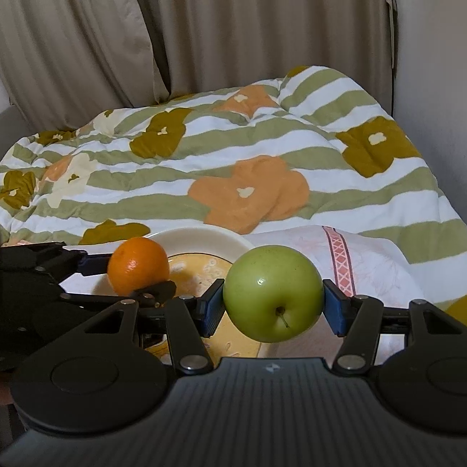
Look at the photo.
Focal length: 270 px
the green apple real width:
4.6 cm.
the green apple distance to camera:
11.2 cm.
